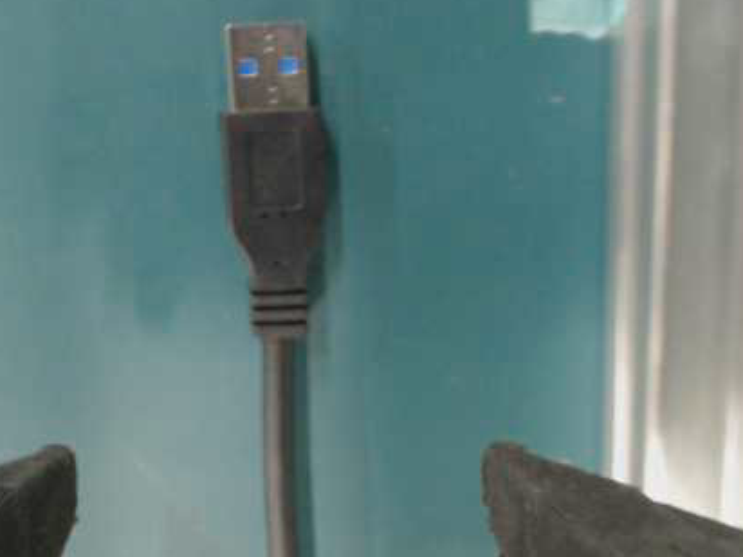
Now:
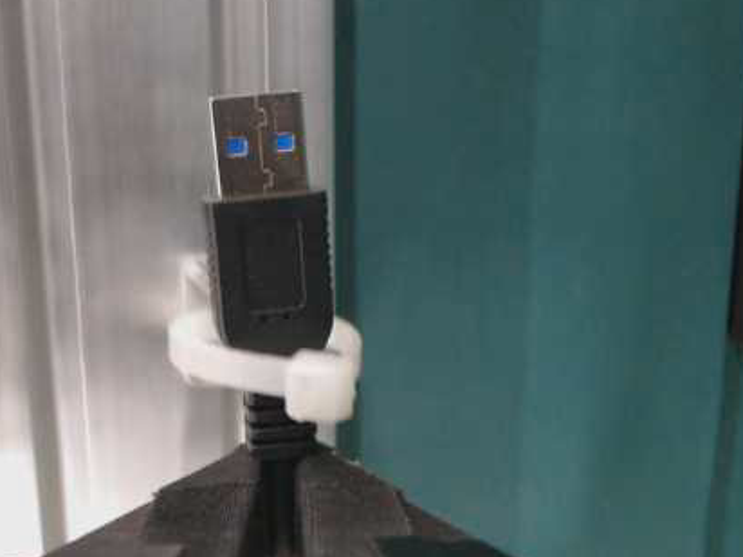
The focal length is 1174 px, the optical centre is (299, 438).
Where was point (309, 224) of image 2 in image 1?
moved
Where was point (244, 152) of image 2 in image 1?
moved
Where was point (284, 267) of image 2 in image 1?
moved
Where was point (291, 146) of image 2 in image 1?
moved
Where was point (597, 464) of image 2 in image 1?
out of view
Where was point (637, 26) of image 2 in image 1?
out of view
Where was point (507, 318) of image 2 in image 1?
out of view
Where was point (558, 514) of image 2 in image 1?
out of view
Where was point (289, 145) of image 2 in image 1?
moved
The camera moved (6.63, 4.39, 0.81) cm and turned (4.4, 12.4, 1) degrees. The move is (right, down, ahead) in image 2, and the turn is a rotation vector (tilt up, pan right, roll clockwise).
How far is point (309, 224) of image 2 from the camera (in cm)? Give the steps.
In image 1: it moved, so can't triangulate
Depth ~ 14.6 cm
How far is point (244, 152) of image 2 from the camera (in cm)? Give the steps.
In image 1: it moved, so can't triangulate
Depth ~ 14.8 cm
